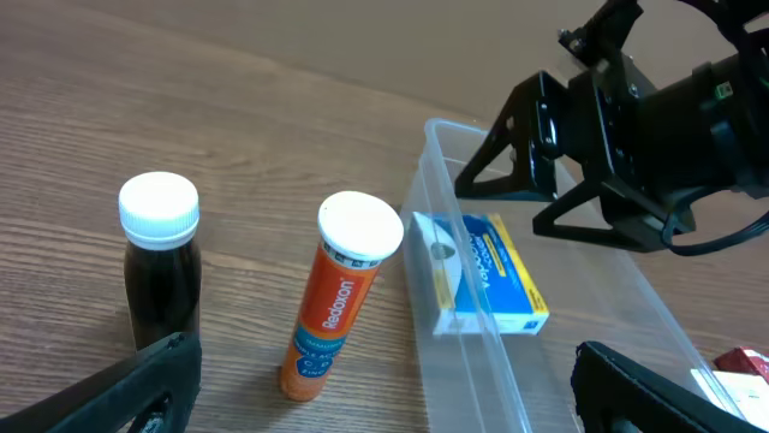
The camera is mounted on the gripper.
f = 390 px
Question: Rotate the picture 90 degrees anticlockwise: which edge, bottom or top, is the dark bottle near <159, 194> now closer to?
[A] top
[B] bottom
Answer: B

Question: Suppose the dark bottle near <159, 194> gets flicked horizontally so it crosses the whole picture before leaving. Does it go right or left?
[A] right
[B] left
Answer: A

